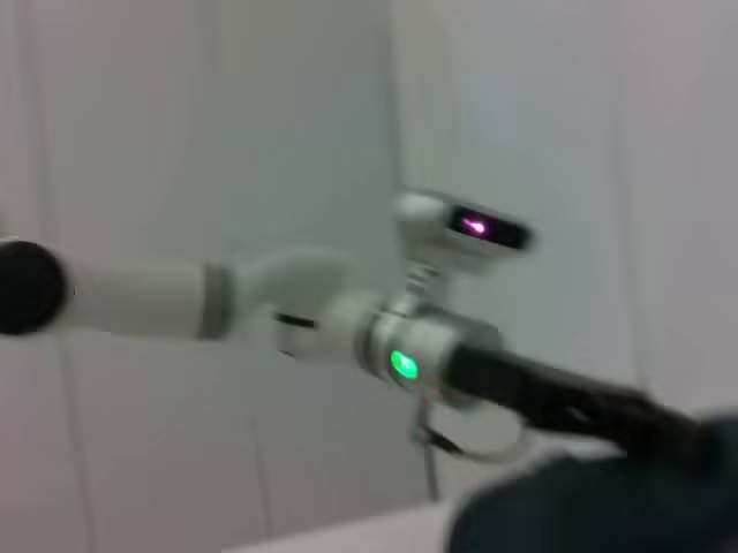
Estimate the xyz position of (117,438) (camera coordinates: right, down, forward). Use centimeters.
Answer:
(-53.6, 33.0, 145.2)

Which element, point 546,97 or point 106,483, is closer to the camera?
point 546,97

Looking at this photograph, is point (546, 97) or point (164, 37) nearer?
point (546, 97)

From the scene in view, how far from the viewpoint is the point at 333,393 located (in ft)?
4.946

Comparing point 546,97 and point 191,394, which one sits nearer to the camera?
point 546,97

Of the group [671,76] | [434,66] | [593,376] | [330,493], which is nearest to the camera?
[671,76]

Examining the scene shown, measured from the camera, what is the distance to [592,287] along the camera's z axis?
828 millimetres

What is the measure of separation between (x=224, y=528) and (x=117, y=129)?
85.3cm

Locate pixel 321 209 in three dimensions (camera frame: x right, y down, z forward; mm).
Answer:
(-112, -141, 1405)

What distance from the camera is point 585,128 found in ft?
2.626

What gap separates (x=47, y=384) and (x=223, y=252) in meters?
0.443

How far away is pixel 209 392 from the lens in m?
1.471

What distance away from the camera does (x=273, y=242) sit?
1.399 meters

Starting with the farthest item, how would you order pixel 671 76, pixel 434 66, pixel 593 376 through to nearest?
pixel 434 66 → pixel 593 376 → pixel 671 76

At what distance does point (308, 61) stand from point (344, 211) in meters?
0.298

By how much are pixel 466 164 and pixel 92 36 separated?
0.733 m

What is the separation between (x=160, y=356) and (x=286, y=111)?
1.842 feet

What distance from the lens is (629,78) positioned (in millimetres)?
716

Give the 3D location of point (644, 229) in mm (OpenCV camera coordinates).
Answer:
(275, -51, 723)

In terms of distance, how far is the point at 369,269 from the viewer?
1.437m

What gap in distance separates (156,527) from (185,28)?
3.330ft

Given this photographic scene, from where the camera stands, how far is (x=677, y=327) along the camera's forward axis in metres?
0.693

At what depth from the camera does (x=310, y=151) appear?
4.547ft
